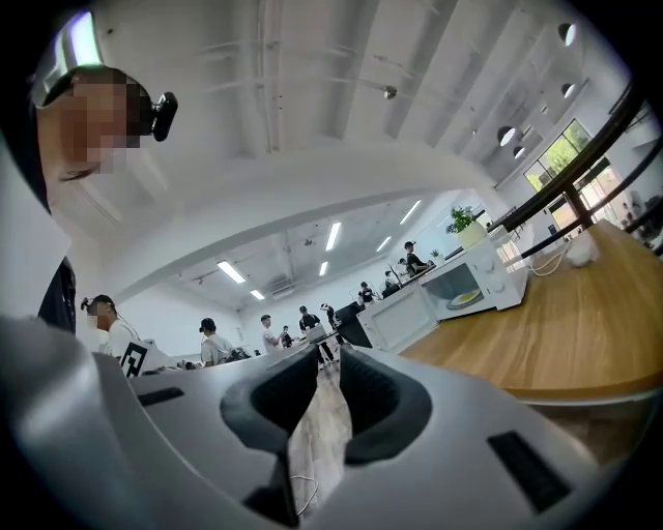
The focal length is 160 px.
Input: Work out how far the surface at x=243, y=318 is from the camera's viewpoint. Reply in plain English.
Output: It's roughly 4.87 metres from the lens.
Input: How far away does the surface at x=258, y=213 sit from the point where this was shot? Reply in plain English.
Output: It's about 1.49 metres away.
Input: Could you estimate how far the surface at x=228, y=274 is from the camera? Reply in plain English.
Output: It's roughly 3.09 metres from the lens.
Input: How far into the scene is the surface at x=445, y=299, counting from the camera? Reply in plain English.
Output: About 0.72 metres.
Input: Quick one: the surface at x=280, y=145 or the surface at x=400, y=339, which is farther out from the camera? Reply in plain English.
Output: The surface at x=280, y=145 is further away.
